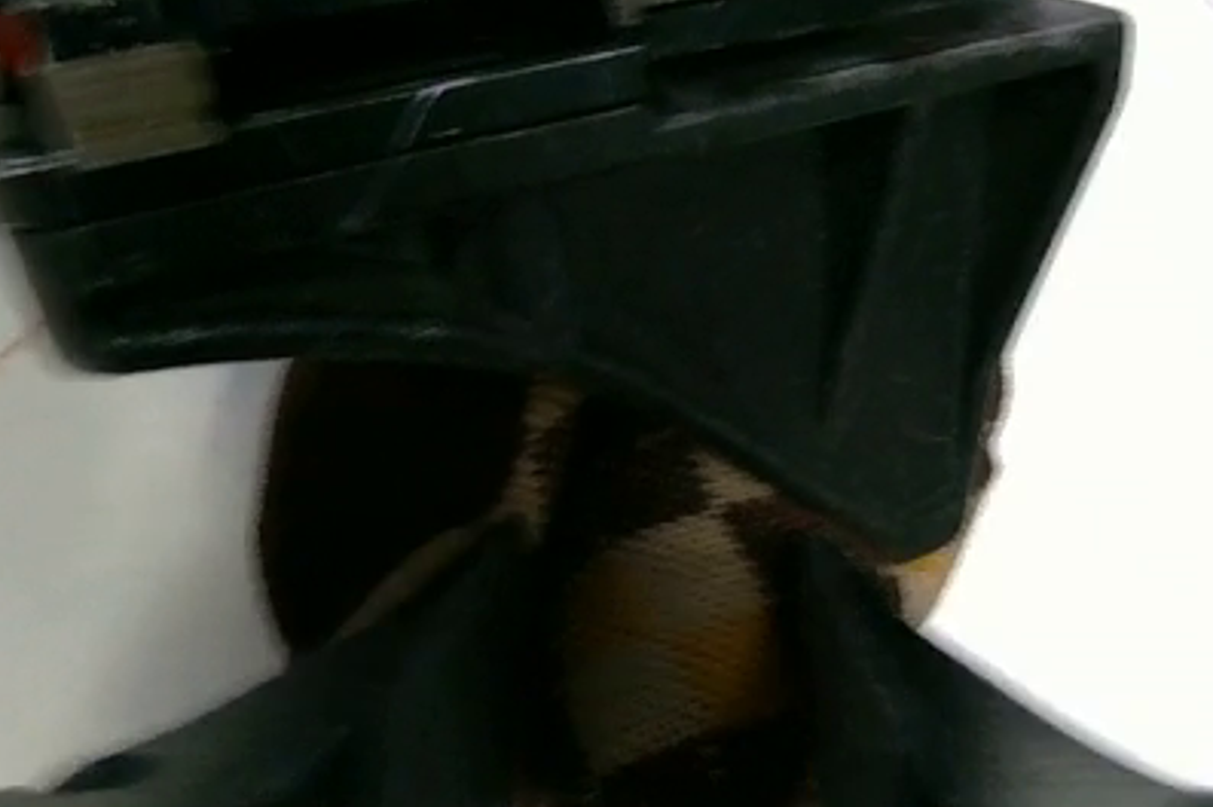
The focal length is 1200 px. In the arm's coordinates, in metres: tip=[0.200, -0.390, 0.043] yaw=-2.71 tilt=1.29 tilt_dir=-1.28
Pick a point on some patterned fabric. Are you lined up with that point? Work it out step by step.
Patterned fabric: pixel (664, 759)
Going straight down, the gripper lands at: (656, 556)
Gap right in the image ≈ -0.001 m
Gap up in the image ≈ -0.025 m
Image right, in the arm's axes = (cos(yaw), sin(yaw)) = (cos(-2.71), sin(-2.71)) = (-0.908, -0.418)
Image up, in the arm's axes = (-sin(yaw), cos(yaw)) = (0.418, -0.908)
Move = gap right × image right + gap up × image up = -0.001 × (-0.908, -0.418) + (-0.025) × (0.418, -0.908) = (-0.010, 0.023) m
Target = tip + move = (0.200, -0.390) + (-0.010, 0.023) = (0.190, -0.367) m
Length of the move = √((-0.010)² + 0.023²) = 0.025 m
Lined up (within 0.02 m)? 0.025 ≥ 0.02, so no
